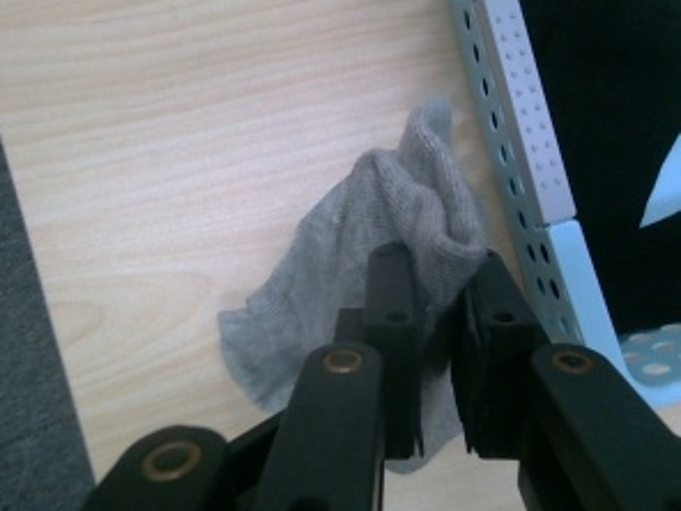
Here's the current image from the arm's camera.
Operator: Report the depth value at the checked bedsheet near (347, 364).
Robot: I can't find the checked bedsheet in this picture.
